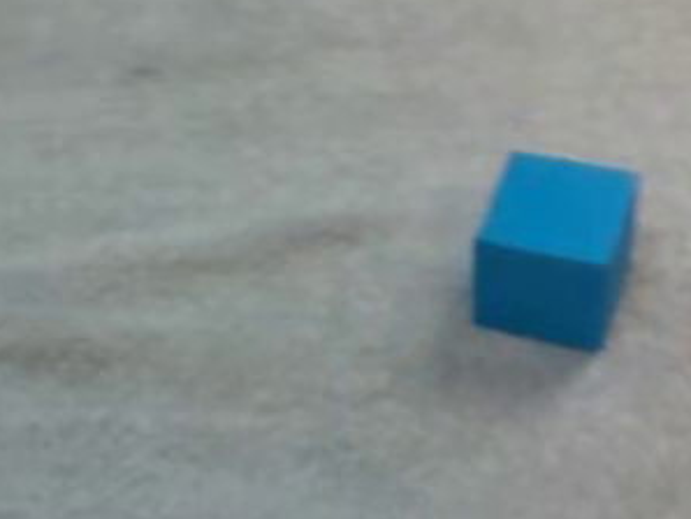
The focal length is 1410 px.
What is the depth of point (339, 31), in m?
0.549
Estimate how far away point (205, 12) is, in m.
0.568
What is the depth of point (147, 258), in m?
0.485
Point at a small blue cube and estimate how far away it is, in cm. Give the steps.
Location: (553, 251)
Endpoints: (538, 339), (568, 161)
Size in pixels = √((568 - 538)² + (339 - 161)²) = 181 px
Real size ≈ 5.5 cm
Distance = focal length × real size / size in pixels = 1410 × 5.5 / 181 = 42.8 cm
